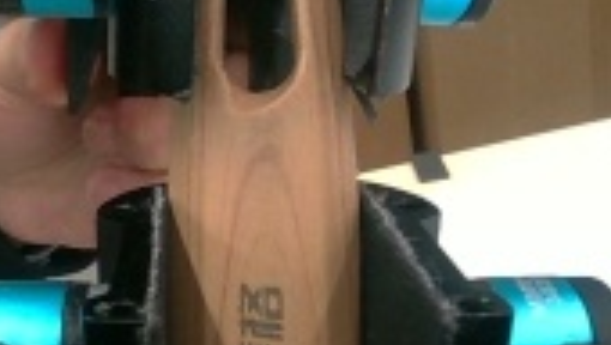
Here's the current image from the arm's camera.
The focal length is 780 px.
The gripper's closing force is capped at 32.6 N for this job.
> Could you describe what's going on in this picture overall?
A long piece of brown wood with a rounded slot and dark markings runs down the middle, with black parts on both sides of it. Shiny blue cylinders sit toward the left and right edges, and part of a hand shows on the left. Behind it all are a brown surface and a bright, pale area.
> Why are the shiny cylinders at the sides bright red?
They're actually bright blue.
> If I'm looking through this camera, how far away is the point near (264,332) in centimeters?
8.8
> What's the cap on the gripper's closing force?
The closing force is capped at 32.6 N.
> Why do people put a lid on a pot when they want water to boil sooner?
The lid traps heat and steam, so the water warms up faster.
